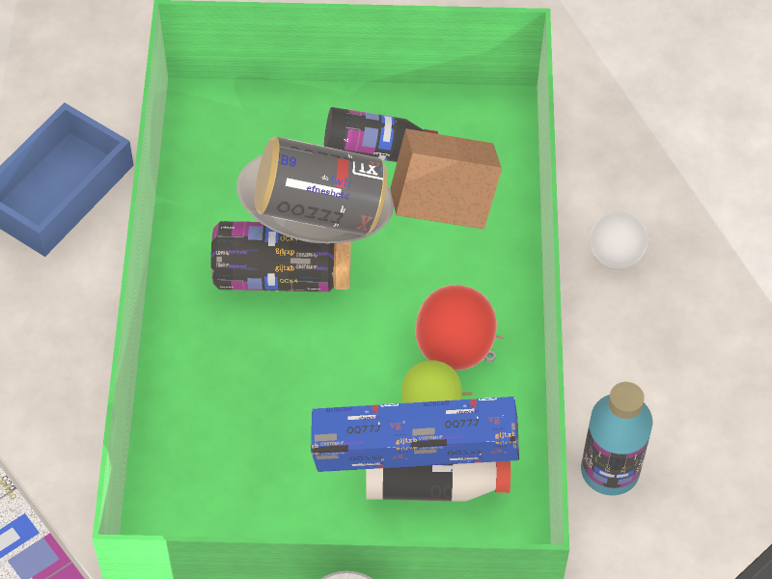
Q1. Does a 0.04 m opening suffice to grasp the can at <320, 186> across its width?
A1. No.

Q2. Depth to the can at <320, 186>, please. A rough figure will do.
A2. 1.8 m.

Q3. Distance of the bottle at <367, 133> from the lens? A rough figure will do.
A3. 1.9 m.

